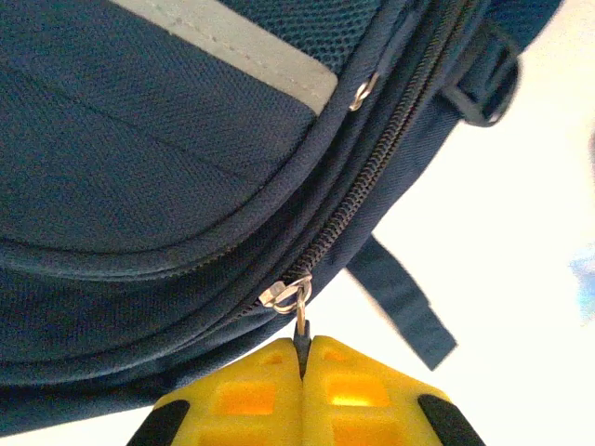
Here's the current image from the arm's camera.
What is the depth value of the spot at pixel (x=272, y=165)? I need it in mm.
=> 94 mm
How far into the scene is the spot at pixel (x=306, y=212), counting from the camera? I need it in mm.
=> 106 mm
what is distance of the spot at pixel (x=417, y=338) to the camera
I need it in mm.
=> 217 mm
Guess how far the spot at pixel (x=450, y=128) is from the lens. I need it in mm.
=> 156 mm
